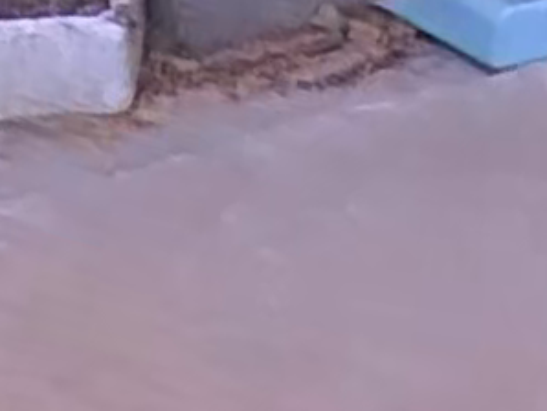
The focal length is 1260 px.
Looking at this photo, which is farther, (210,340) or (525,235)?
(525,235)

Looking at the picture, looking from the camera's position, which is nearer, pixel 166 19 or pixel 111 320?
pixel 111 320

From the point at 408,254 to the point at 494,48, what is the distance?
1.355ft

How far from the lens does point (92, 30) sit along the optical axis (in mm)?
1375

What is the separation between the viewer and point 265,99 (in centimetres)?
144.6

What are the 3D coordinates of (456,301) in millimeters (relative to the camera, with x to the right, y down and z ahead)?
(162, 85, 1116)

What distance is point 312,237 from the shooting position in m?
1.18

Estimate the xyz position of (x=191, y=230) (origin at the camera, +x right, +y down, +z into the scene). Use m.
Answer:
(-0.080, 0.024, 1.236)

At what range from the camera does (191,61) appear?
1.53 meters

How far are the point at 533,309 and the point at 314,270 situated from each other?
0.647 feet

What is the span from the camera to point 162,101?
4.750 feet

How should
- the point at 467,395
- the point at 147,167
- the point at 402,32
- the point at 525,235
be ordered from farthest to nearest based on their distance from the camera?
1. the point at 402,32
2. the point at 147,167
3. the point at 525,235
4. the point at 467,395

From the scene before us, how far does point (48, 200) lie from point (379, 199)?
1.078 ft

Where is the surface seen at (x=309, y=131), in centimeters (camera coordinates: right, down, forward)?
(3.9, -8.0, 136.3)

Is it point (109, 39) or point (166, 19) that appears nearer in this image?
point (109, 39)

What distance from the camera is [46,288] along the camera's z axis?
114.1 centimetres

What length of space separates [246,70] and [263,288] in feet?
1.49

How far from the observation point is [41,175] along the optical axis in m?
1.30

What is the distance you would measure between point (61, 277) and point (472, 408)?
387mm

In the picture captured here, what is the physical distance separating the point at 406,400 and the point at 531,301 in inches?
6.63

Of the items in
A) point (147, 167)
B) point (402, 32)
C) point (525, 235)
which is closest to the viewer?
point (525, 235)

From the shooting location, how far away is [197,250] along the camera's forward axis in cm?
120.1

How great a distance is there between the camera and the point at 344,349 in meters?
1.06
